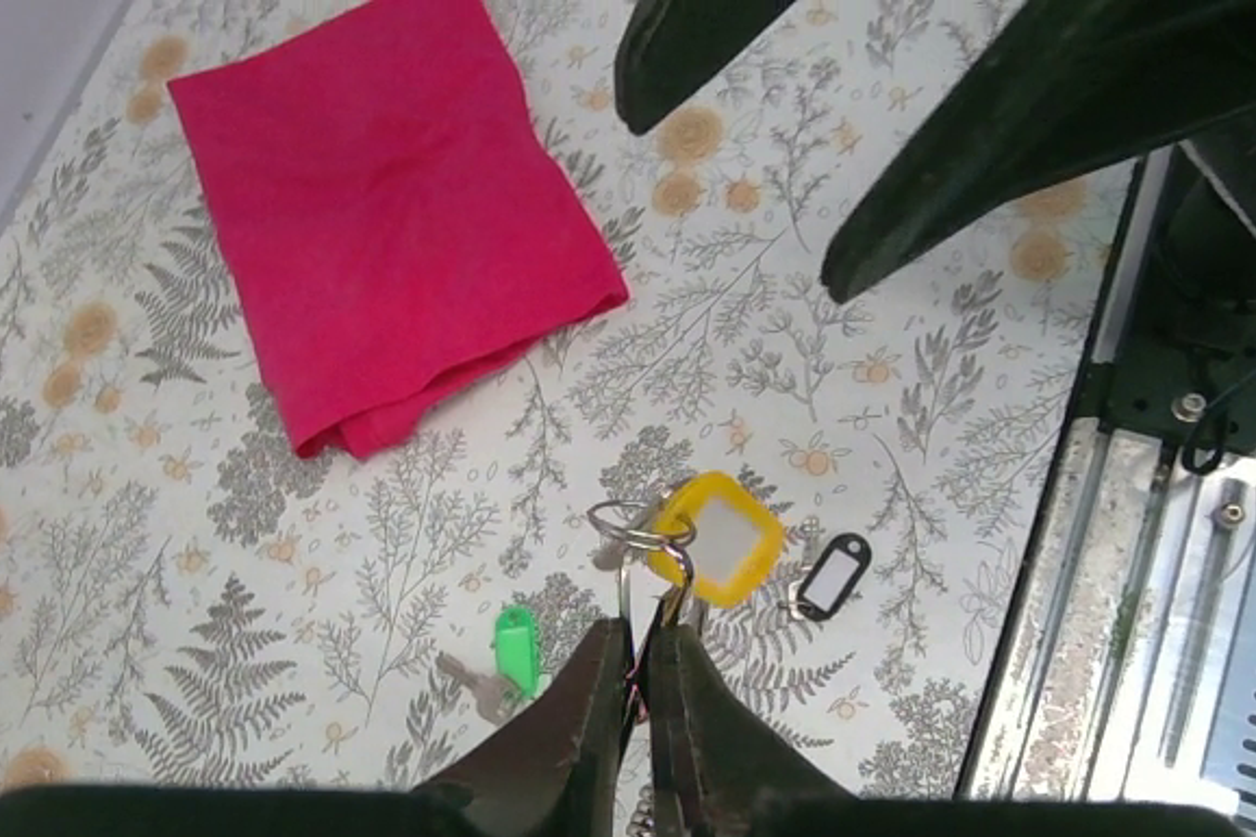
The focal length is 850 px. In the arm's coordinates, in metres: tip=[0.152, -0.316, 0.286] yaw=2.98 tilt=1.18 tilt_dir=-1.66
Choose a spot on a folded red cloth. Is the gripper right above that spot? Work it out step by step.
Folded red cloth: at (387, 207)
Where the gripper would land: (740, 737)
Gap right in the image ~ -0.199 m
Gap up in the image ~ 0.308 m
Image right, in the arm's axes = (cos(yaw), sin(yaw)) = (cos(2.98), sin(2.98)) = (-0.987, 0.161)
Image up, in the arm's axes = (-sin(yaw), cos(yaw)) = (-0.161, -0.987)
Move = gap right * image right + gap up * image up = -0.199 * (-0.987, 0.161) + 0.308 * (-0.161, -0.987) = (0.147, -0.336) m
Goal = tip + move = (0.152, -0.316) + (0.147, -0.336) = (0.299, -0.652) m
Length of the move = sqrt(0.147**2 + (-0.336)**2) = 0.367 m
Lined up (within 0.02 m)? 0.367 >= 0.02, so no
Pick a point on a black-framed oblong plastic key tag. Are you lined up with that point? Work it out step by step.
Black-framed oblong plastic key tag: at (829, 581)
Where the gripper would land: (740, 737)
Gap right in the image ~ 0.046 m
Gap up in the image ~ 0.073 m
Image right, in the arm's axes = (cos(yaw), sin(yaw)) = (cos(2.98), sin(2.98)) = (-0.987, 0.161)
Image up, in the arm's axes = (-sin(yaw), cos(yaw)) = (-0.161, -0.987)
Move = gap right * image right + gap up * image up = 0.046 * (-0.987, 0.161) + 0.073 * (-0.161, -0.987) = (-0.057, -0.065) m
Goal = tip + move = (0.152, -0.316) + (-0.057, -0.065) = (0.095, -0.381) m
Length of the move = sqrt((-0.057)**2 + (-0.065)**2) = 0.086 m
Lined up (within 0.02 m)? 0.086 >= 0.02, so no
